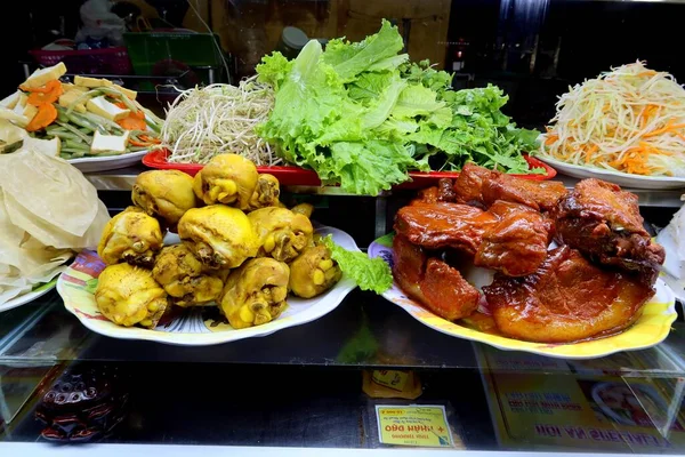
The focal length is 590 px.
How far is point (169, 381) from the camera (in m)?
0.611
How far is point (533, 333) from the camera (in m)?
0.488
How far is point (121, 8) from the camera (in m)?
0.825
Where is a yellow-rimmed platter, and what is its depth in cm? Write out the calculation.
Location: (580, 350)
Opposite edges: (384, 295), (665, 338)
Apparent size = sqrt((665 - 384)**2 + (338 - 295)**2) = 284 px
Actual size ~ 23.9 cm
Distance = focal length * actual size / apparent size = 590 * 23.9 / 284 = 49.7 cm
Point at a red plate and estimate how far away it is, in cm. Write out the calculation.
Location: (314, 181)
Opposite edges: (143, 160), (550, 177)
Apparent size = sqrt((550 - 143)**2 + (177 - 160)**2) = 407 px
Actual size ~ 43.8 cm
Distance = focal length * actual size / apparent size = 590 * 43.8 / 407 = 63.5 cm
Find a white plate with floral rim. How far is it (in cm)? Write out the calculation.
Location: (192, 318)
Opposite edges: (66, 309), (340, 302)
Apparent size = sqrt((340 - 66)**2 + (309 - 302)**2) = 274 px
Actual size ~ 24.6 cm
Distance = focal length * actual size / apparent size = 590 * 24.6 / 274 = 53.0 cm
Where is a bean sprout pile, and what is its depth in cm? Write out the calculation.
Location: (219, 123)
Opposite edges: (161, 135), (268, 113)
Apparent size = sqrt((268 - 161)**2 + (135 - 113)**2) = 109 px
Actual size ~ 13.2 cm
Distance = focal length * actual size / apparent size = 590 * 13.2 / 109 = 71.4 cm
